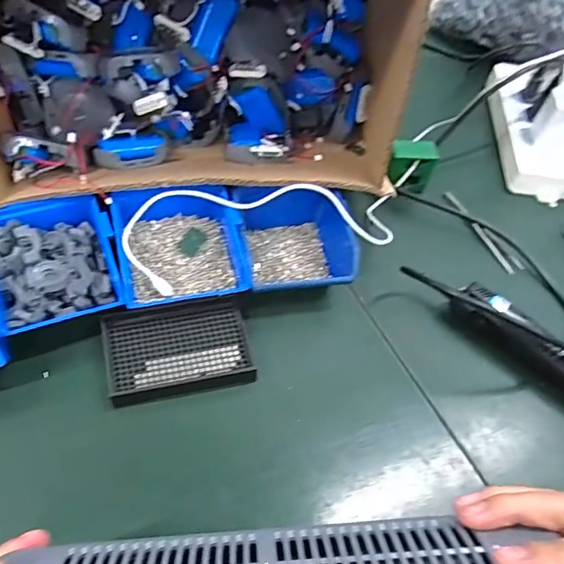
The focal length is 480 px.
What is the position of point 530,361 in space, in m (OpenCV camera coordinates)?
(0.243, 0.083, 0.484)

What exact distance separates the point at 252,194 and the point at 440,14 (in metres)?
0.560

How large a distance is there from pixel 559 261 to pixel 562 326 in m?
0.116

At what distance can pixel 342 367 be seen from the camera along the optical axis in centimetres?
48.2

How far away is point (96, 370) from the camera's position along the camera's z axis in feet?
1.424

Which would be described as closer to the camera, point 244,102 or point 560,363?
point 560,363

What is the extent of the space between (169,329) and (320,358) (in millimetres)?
156

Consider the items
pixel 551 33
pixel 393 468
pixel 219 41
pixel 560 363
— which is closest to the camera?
pixel 393 468

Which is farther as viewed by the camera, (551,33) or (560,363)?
(551,33)

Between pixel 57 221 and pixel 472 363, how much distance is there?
0.445 metres

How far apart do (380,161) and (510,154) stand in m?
0.244

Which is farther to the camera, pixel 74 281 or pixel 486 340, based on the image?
pixel 486 340

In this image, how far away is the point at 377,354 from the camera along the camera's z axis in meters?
0.486

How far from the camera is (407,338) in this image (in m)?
0.500

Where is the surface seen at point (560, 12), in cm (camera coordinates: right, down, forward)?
(37.0, -34.7, 75.1)

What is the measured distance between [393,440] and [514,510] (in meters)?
0.197

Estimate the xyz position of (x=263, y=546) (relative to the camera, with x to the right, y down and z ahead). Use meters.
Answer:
(-0.010, 0.143, 0.236)

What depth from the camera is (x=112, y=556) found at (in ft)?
0.759

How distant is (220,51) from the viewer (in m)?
0.575

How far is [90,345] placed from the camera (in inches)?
17.31

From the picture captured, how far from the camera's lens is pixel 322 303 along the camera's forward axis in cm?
52.1

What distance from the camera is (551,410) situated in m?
0.463

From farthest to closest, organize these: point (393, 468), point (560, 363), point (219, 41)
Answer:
point (219, 41)
point (560, 363)
point (393, 468)
